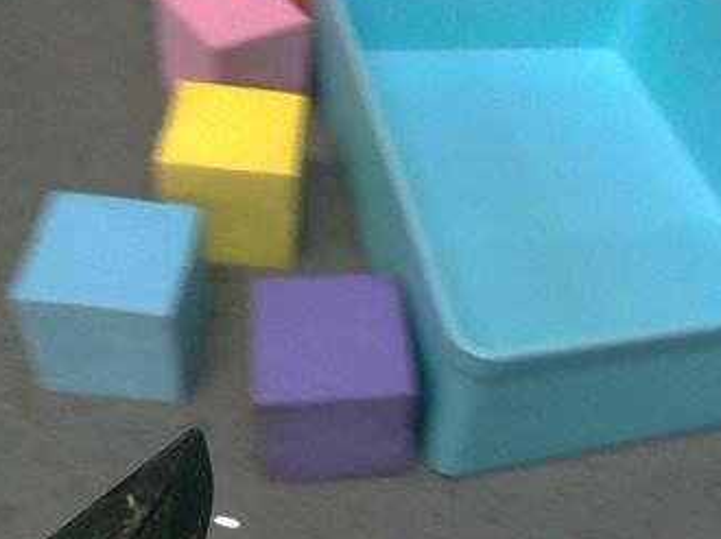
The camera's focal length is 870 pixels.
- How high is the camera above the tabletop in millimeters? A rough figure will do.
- 322 millimeters.
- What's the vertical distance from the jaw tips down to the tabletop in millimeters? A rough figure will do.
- 238 millimeters.
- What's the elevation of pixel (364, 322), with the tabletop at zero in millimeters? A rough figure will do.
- 60 millimeters.
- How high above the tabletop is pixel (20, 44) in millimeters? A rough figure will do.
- 0 millimeters.
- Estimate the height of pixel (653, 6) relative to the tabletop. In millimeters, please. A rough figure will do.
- 52 millimeters.
